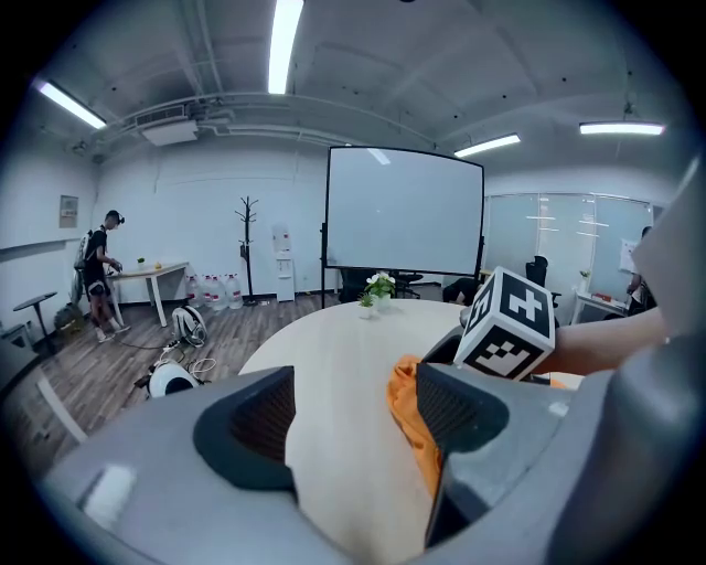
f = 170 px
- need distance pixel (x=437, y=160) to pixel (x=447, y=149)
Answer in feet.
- 7.7 ft
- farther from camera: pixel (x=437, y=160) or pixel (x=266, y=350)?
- Pixel (x=437, y=160)
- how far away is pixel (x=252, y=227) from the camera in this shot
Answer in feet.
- 7.8 ft
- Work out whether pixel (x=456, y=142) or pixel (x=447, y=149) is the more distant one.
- Pixel (x=456, y=142)
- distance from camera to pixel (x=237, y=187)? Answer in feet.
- 7.1 ft
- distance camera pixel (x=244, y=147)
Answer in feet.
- 6.6 ft
